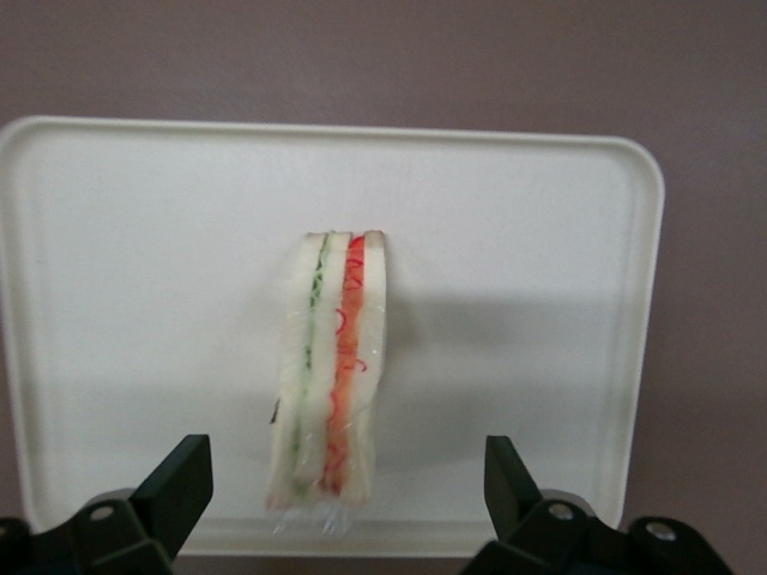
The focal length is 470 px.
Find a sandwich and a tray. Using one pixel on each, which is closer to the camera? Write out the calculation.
Sandwich: pixel (333, 373), depth ≈ 21.3 cm
Tray: pixel (144, 300), depth ≈ 27.5 cm
Compare the depths: 21.3 < 27.5
Closer to the camera: sandwich
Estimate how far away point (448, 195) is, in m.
0.27
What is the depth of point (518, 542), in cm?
9.2
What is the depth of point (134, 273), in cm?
27.3
